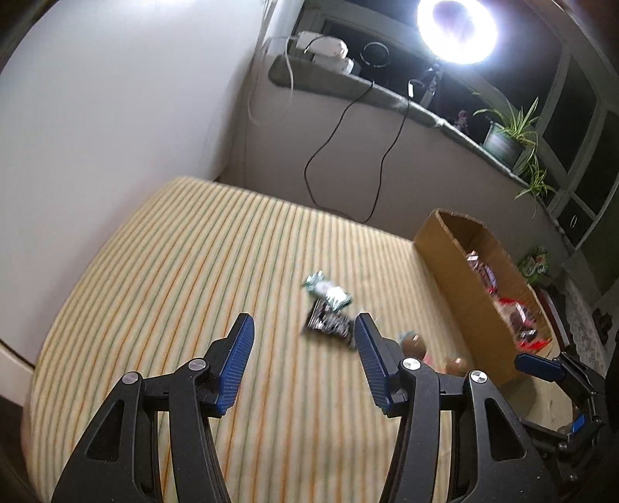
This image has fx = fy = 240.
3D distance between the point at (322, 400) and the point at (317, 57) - 623 millimeters
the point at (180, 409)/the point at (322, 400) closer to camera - the point at (180, 409)
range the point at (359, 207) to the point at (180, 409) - 646 millimeters
